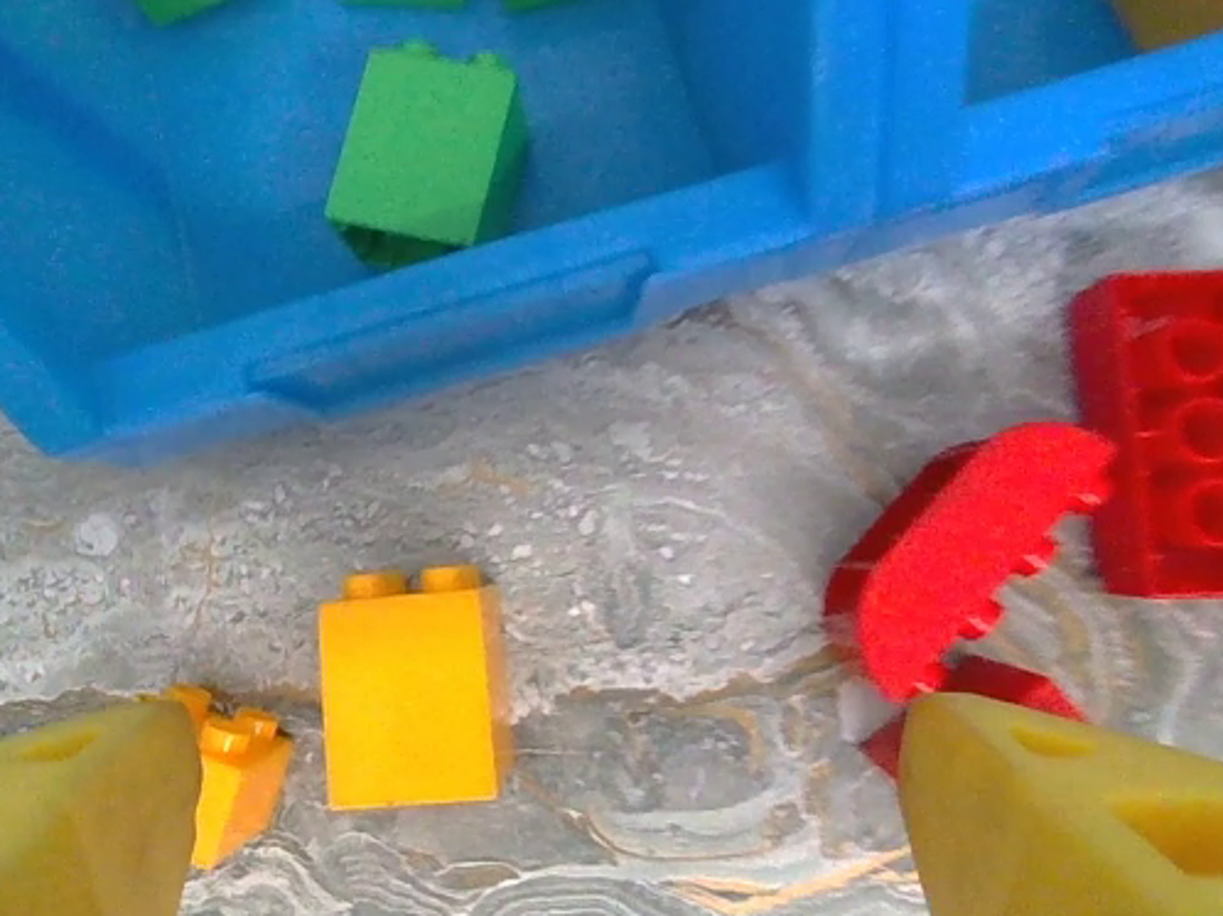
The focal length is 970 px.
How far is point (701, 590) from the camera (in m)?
0.209
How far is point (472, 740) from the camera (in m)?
0.192
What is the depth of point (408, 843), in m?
0.206
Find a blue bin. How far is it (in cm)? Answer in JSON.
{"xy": [865, 55], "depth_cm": 13.9}
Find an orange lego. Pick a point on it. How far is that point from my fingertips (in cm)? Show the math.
Where the fingertips would meet: pixel (543, 752), depth ≈ 9.3 cm
Orange lego: pixel (411, 659), depth ≈ 19.5 cm
Forward = object depth − fingertip depth = 19.5 − 9.3 = 10.2 cm
Right of the fingertips ≈ -2.5 cm
Down from the fingertips ≈ 1.9 cm
Distance = √(forward² + right² + down²) = √(10.2² + (-2.5)² + 1.9²) = 10.7 cm
